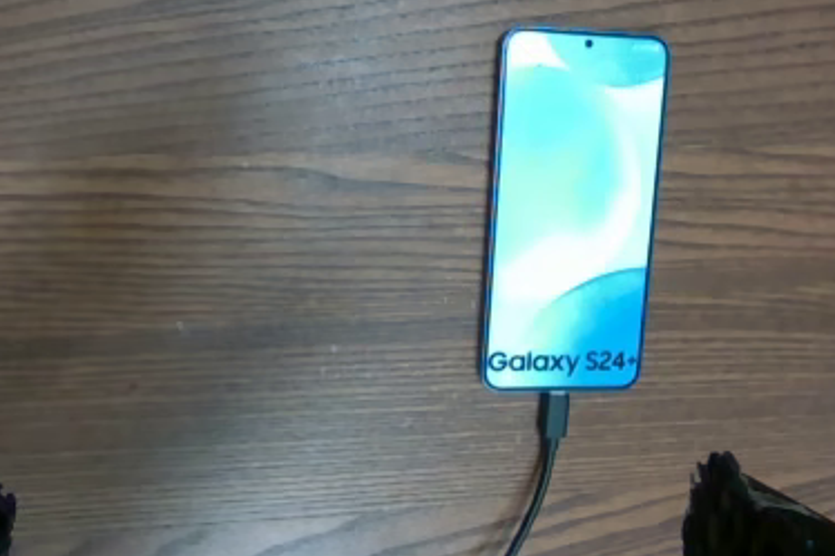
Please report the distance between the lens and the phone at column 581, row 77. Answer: 12.1in.
